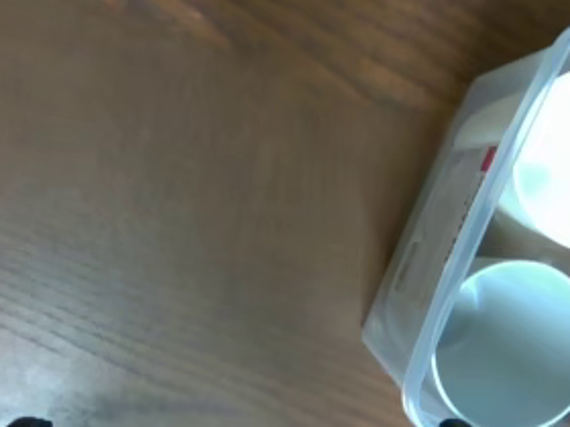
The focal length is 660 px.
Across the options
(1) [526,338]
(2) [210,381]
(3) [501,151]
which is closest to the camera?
(3) [501,151]

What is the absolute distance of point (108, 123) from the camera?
33.4 centimetres

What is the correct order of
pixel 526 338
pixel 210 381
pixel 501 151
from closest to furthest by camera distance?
pixel 501 151
pixel 526 338
pixel 210 381

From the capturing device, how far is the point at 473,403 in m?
0.30

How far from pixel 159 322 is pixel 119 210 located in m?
0.06

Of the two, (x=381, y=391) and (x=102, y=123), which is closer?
(x=102, y=123)

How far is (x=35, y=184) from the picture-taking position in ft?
1.08

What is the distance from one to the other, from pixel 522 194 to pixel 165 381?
0.20 m

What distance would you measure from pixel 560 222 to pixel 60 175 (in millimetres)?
239

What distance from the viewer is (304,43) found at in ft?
1.15

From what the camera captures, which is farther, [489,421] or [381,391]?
[381,391]

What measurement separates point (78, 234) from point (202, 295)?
7.3 cm

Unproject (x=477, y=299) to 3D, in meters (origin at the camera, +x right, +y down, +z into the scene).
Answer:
(0.102, 0.047, 0.364)

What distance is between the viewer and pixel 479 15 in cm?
36.8

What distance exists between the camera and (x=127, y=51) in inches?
13.11

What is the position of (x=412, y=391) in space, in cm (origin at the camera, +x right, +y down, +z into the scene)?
(5.1, 7.3, 27.5)

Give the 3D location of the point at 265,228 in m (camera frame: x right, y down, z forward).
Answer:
(-0.011, 0.008, 0.355)

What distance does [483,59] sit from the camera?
371mm

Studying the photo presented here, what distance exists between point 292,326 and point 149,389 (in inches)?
3.31

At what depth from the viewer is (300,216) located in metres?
0.36

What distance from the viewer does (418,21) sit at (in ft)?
1.19

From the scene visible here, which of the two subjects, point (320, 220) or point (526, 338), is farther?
point (320, 220)

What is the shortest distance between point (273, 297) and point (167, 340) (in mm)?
61
